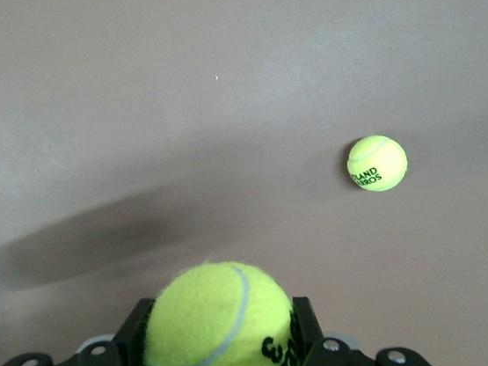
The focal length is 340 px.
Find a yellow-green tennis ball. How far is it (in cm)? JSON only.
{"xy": [378, 164], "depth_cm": 38.9}
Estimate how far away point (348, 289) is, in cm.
48.5
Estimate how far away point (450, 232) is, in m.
0.468
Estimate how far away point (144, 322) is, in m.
0.136
